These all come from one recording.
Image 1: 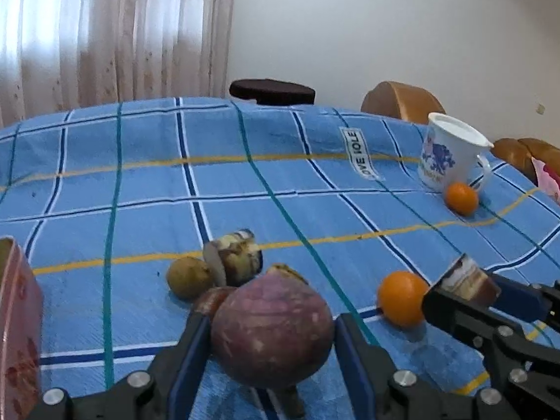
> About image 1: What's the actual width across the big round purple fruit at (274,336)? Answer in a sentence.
The big round purple fruit at (274,336) has a width of 4.6 centimetres.
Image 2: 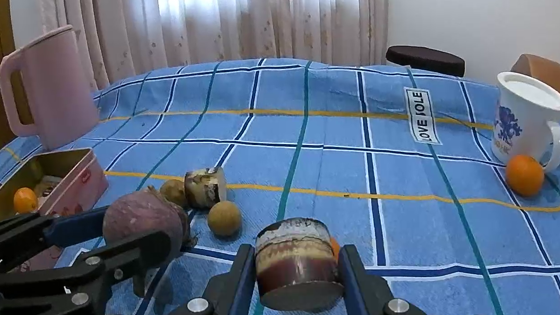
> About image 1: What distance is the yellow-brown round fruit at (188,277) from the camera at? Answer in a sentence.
The yellow-brown round fruit at (188,277) has a depth from the camera of 17.9 centimetres.
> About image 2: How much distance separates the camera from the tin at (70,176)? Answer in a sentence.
The tin at (70,176) lies at roughly 20.8 centimetres from the camera.
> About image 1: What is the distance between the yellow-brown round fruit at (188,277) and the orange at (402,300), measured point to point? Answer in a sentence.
The estimated distance from the orange at (402,300) to the yellow-brown round fruit at (188,277) is 13.4 centimetres.
